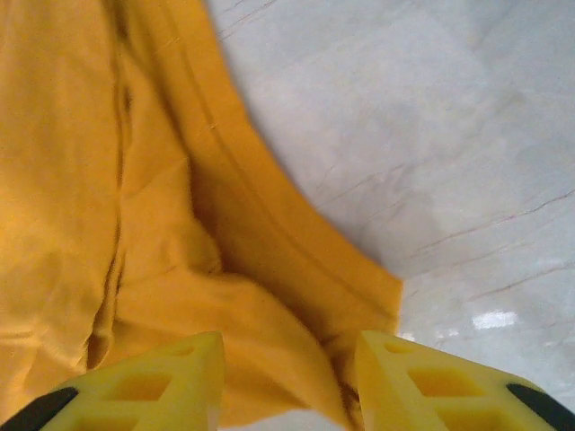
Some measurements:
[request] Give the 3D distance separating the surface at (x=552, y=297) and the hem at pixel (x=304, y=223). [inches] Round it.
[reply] about 4 inches
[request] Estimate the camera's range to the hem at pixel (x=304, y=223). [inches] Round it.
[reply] about 6 inches
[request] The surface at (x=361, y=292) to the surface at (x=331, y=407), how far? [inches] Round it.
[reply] about 2 inches
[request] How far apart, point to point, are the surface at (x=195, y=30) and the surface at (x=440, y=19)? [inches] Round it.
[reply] about 4 inches
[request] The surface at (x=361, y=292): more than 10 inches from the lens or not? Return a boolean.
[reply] false
